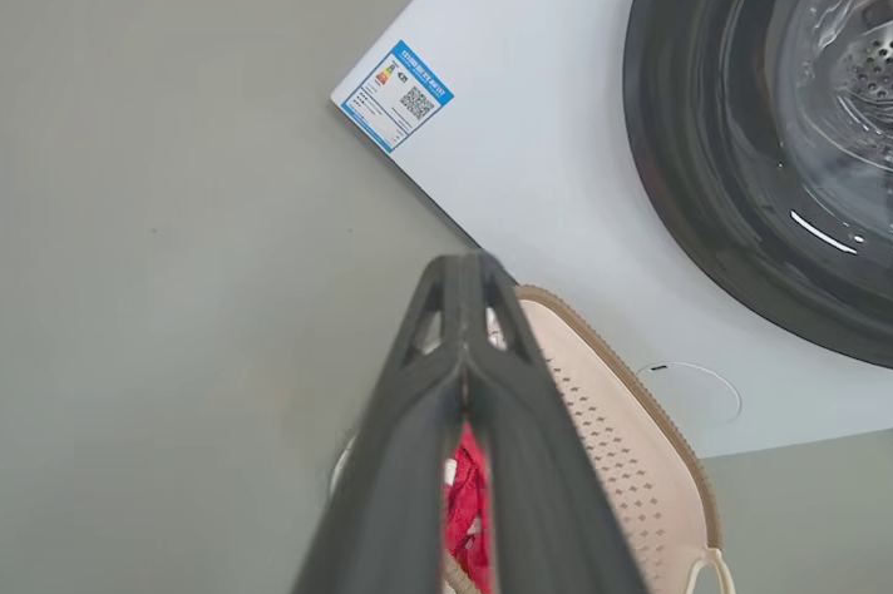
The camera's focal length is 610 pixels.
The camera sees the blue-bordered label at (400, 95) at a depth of 58.4 centimeters.
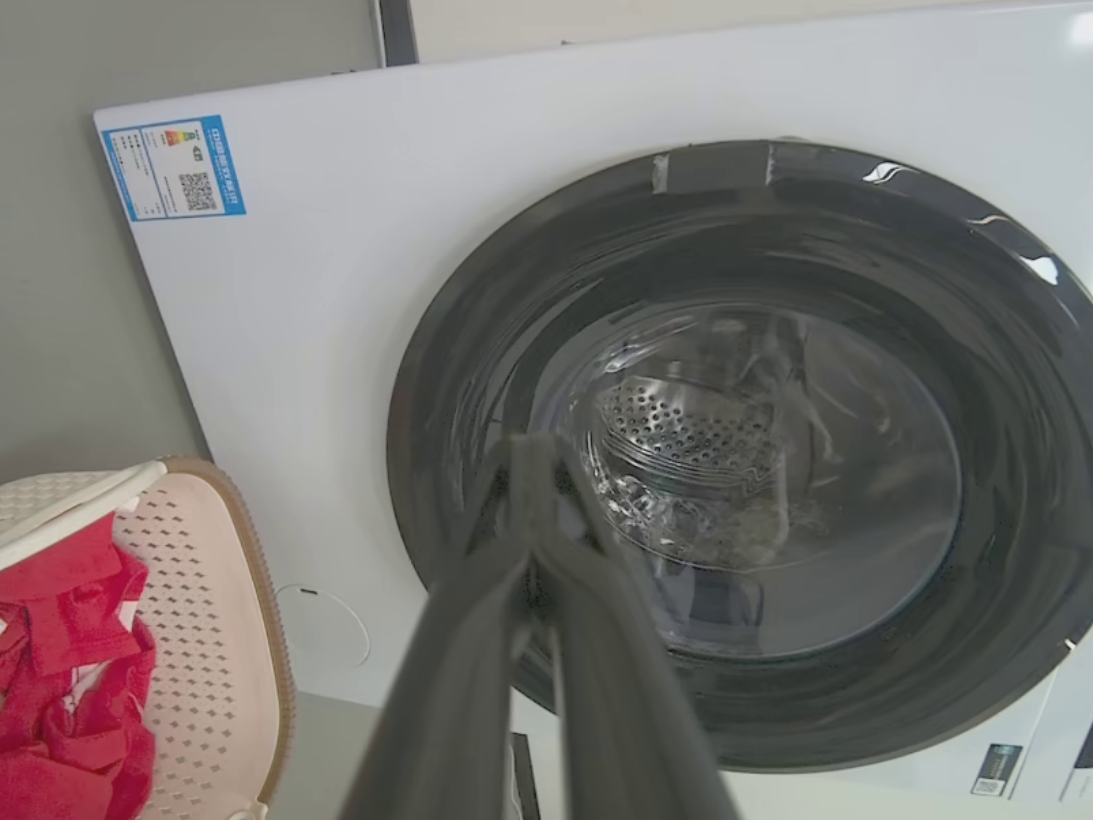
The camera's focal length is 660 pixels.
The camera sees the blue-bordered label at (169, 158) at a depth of 46.8 centimeters.
